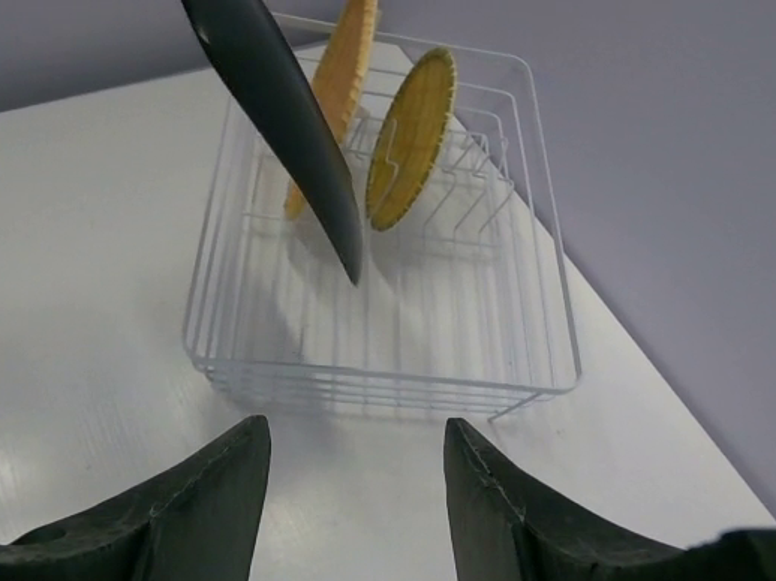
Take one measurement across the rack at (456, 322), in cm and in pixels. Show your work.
Physical size ≈ 40.6 cm
Edges: (194, 276), (556, 218)
Apparent size = √((556 - 194)² + (276 - 218)²) = 367 px
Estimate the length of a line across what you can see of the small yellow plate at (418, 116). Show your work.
Physical size ≈ 17.5 cm
Edges: (380, 229), (440, 49)
Apparent size = √((440 - 380)² + (229 - 49)²) = 190 px
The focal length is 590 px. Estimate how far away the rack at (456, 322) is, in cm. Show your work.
Depth = focal length × physical size / apparent size = 590 × 40.6 / 367 = 65.3 cm
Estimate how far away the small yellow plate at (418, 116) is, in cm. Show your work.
Depth = focal length × physical size / apparent size = 590 × 17.5 / 190 = 54.3 cm
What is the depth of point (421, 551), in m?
0.486
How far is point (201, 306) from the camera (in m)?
0.544
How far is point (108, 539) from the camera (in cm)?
7.1
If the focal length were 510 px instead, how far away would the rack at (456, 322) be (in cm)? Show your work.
Depth = focal length × physical size / apparent size = 510 × 40.6 / 367 = 56.4 cm
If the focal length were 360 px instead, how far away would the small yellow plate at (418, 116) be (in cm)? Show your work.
Depth = focal length × physical size / apparent size = 360 × 17.5 / 190 = 33.2 cm
